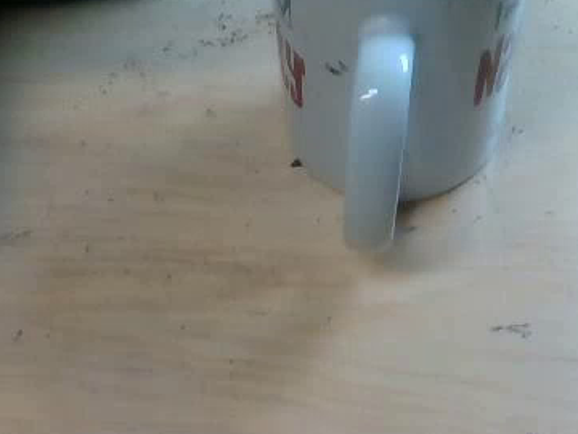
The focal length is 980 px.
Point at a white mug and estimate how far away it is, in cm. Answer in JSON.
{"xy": [395, 20], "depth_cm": 28.4}
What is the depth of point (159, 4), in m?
0.429
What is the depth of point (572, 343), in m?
0.318
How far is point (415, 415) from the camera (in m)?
0.309
